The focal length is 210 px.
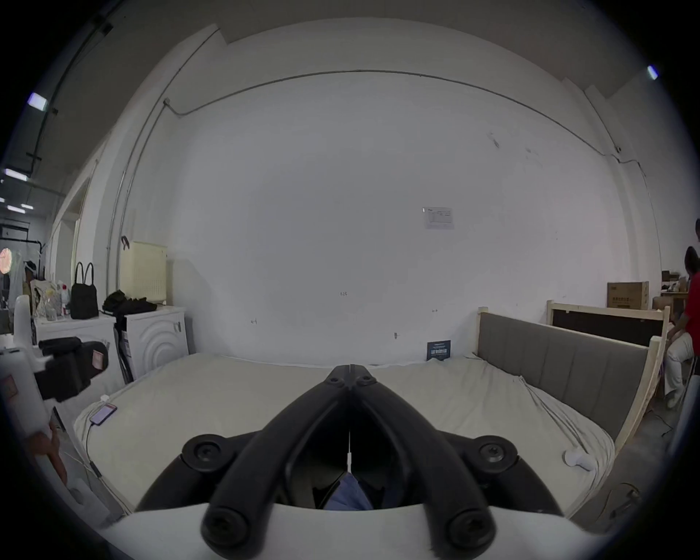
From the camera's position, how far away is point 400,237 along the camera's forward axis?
1348 millimetres

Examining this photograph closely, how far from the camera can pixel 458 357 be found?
1.216 meters

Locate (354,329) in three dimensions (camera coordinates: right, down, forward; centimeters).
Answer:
(2.6, 32.6, 133.9)

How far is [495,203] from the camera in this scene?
1.337 m

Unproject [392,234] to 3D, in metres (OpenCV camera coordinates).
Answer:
(0.286, -0.309, 1.349)

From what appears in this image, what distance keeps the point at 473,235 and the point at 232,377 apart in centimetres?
182.3

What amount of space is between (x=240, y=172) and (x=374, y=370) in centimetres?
178.6

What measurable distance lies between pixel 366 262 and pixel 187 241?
5.017 feet

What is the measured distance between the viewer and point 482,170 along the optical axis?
1349mm

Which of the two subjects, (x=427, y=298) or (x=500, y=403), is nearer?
(x=500, y=403)

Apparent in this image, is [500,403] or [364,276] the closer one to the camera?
[500,403]

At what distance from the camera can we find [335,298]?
1.348 m

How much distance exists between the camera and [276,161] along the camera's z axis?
1.392 m

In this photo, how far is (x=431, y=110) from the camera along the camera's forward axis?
1377 millimetres

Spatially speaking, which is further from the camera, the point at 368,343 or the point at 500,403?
the point at 368,343

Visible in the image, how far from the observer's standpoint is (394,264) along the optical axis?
1.344 m

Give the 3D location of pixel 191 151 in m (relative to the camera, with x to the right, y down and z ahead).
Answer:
(-1.644, -1.328, 1.441)

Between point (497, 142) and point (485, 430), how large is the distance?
88.26 inches

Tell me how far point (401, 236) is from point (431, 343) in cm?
76.4

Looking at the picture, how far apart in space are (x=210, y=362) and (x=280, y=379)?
1.767ft

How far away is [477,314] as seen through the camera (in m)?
1.291
